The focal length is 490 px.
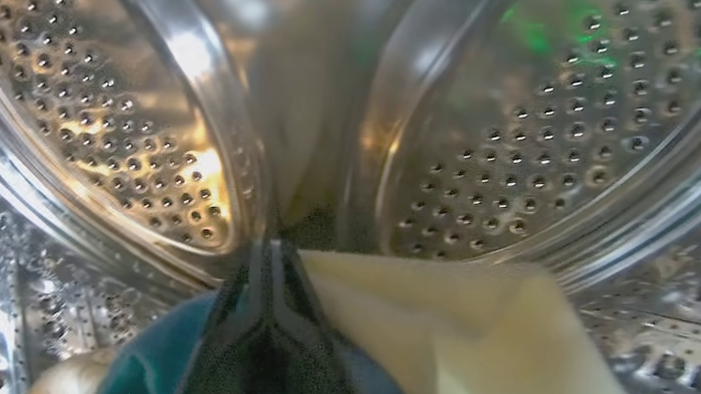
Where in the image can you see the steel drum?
(90, 85)

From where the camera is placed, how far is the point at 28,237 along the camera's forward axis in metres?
0.271

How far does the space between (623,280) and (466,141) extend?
0.357 ft

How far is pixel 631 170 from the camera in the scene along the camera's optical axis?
28.8cm

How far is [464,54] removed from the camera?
10.64 inches

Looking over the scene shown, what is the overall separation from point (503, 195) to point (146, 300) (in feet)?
0.737

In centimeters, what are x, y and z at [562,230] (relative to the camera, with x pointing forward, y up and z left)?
(30.7, -1.9, -12.1)

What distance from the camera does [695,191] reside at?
27.3 cm

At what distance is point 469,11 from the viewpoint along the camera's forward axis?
0.257 m

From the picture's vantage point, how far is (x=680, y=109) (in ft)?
0.882

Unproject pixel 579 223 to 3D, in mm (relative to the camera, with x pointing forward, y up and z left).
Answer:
(304, -15, -129)

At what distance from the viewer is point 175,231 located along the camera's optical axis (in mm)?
298

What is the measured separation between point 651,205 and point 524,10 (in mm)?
125

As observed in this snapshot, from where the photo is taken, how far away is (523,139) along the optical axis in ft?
0.974
